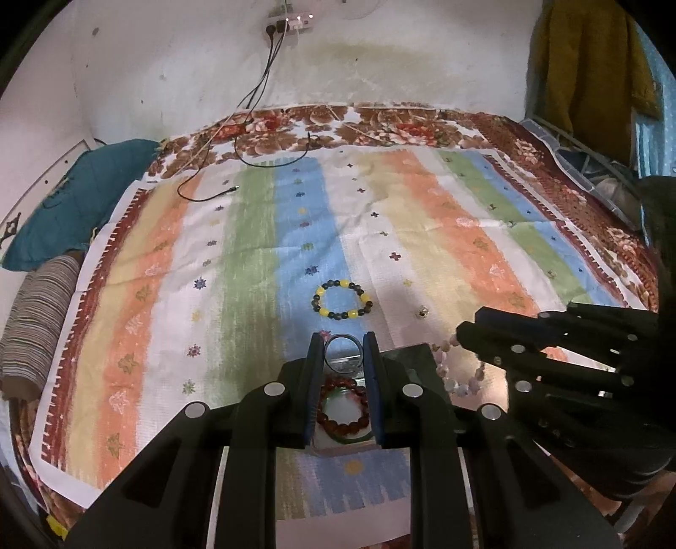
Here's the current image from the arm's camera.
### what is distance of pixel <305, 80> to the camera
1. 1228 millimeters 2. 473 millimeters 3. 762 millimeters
3.

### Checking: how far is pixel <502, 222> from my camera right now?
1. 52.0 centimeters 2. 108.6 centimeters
1.

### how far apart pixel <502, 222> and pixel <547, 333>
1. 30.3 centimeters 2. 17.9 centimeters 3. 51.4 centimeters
3.

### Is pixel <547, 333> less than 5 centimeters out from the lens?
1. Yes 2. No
2.

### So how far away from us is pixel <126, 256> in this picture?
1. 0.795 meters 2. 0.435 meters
2.

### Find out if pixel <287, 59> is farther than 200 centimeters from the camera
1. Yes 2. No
2.

